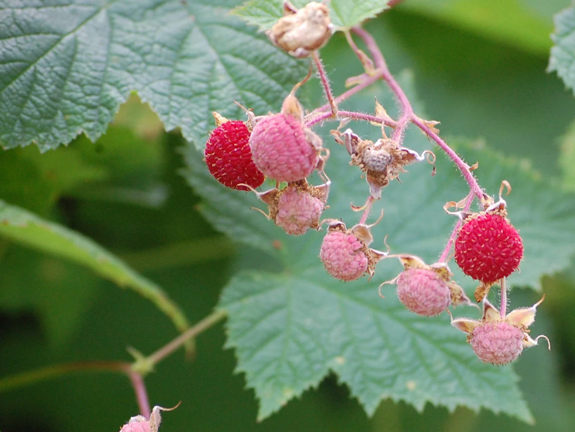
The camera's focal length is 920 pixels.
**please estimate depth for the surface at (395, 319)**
~271 mm

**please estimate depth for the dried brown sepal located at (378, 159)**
~193 mm

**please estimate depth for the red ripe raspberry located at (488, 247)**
~192 mm

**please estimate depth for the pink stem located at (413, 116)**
~210 mm

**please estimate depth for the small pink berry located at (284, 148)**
~183 mm

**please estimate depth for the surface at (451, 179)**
~294 mm

